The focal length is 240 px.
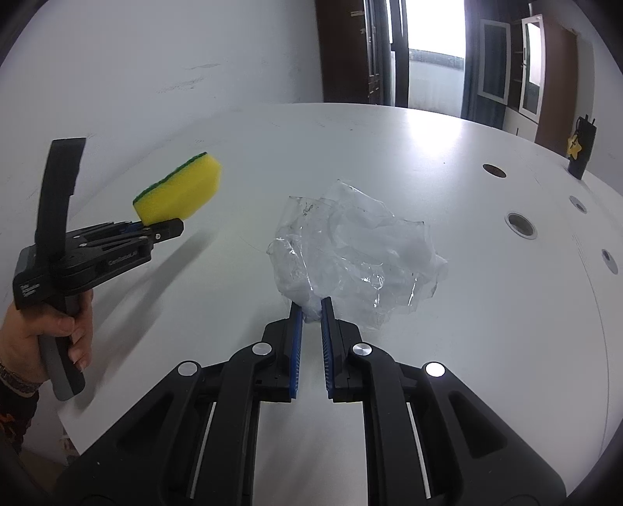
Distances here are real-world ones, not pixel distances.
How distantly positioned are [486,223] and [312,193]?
262mm

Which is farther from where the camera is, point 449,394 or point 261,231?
point 261,231

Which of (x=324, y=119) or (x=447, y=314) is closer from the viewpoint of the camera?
(x=447, y=314)

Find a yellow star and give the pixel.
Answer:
(573, 147)

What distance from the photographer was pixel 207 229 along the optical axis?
0.31 m

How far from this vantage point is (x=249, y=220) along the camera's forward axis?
315 mm

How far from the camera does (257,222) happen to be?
0.31 m

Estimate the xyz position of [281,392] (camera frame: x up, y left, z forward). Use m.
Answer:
(-0.047, 0.009, 0.066)

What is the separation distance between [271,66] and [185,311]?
1555 mm

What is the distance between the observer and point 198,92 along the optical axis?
81.1 cm

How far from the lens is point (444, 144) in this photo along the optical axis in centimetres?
47.8

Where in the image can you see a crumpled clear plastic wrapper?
(351, 253)

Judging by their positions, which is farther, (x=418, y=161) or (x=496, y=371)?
(x=418, y=161)

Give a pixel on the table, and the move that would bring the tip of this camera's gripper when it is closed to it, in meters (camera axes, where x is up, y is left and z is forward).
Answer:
(467, 350), offset (-0.053, -0.135, 0.030)

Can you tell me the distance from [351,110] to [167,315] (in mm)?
821

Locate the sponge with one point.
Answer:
(179, 191)

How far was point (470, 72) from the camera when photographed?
173.0cm

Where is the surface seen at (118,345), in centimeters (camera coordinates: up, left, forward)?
(-10.9, 21.4, 18.5)

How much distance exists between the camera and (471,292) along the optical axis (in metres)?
0.20

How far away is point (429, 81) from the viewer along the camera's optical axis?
2252 mm

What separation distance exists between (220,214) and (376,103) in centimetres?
248.4
